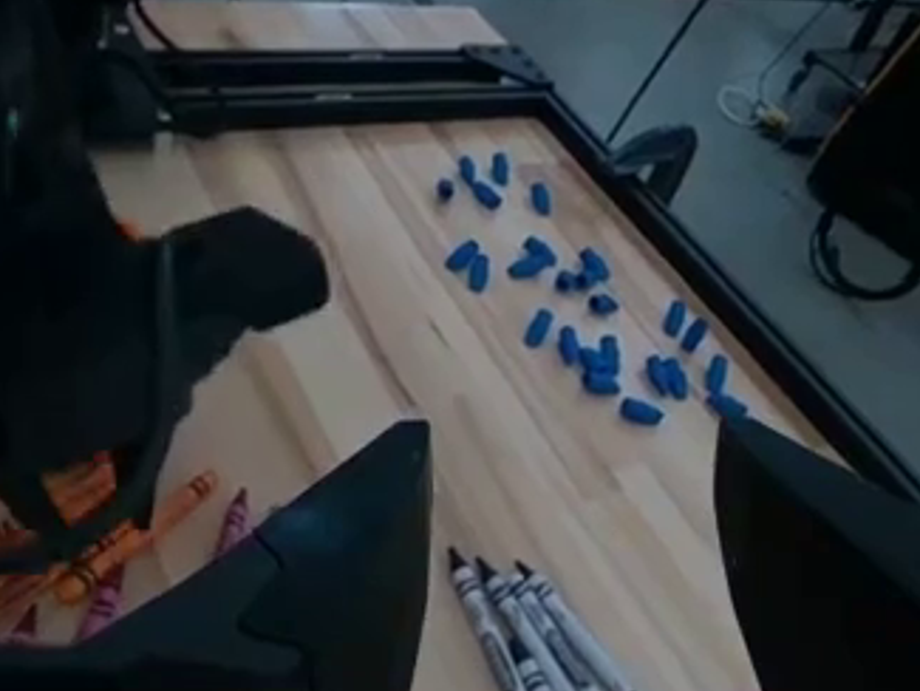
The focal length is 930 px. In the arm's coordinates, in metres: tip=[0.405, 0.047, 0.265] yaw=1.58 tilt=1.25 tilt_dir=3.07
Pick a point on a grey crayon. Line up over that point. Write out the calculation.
Grey crayon: at (468, 590)
Going straight down, the gripper lands: below the image
Gap right in the image ≈ 0.051 m
Gap up in the image ≈ 0.161 m
Image right, in the arm's axes = (cos(yaw), sin(yaw)) = (cos(1.58), sin(1.58)) = (-0.009, 1.000)
Image up, in the arm's axes = (-sin(yaw), cos(yaw)) = (-1.000, -0.009)
Move = gap right * image right + gap up * image up = 0.051 * (-0.009, 1.000) + 0.161 * (-1.000, -0.009) = (-0.161, 0.050) m
Goal = tip + move = (0.405, 0.047) + (-0.161, 0.050) = (0.244, 0.097) m
Distance to move = sqrt((-0.161)^2 + 0.050^2) = 0.169 m
Lined up already (within 0.02 m)? 0.169 >= 0.02, so no
